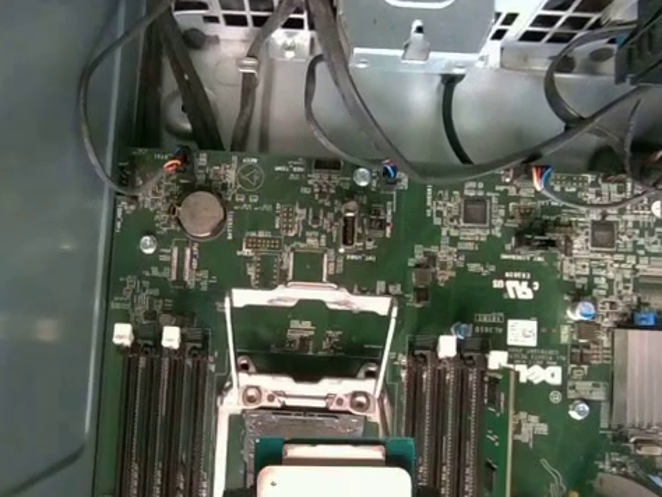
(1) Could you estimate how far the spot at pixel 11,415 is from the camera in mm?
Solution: The camera is 167 mm from the spot at pixel 11,415.
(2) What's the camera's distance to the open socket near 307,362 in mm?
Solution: It's 241 mm away.
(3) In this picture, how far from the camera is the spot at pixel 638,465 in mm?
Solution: 243 mm.
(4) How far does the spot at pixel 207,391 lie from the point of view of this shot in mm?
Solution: The depth is 237 mm.
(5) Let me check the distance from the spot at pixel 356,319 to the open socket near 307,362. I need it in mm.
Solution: I get 29 mm.
